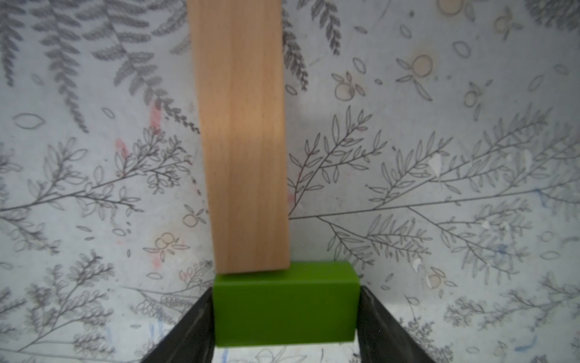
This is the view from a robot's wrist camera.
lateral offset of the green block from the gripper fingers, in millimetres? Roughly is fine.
Just about 4 mm right.
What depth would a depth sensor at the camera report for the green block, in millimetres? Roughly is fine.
Around 84 mm.
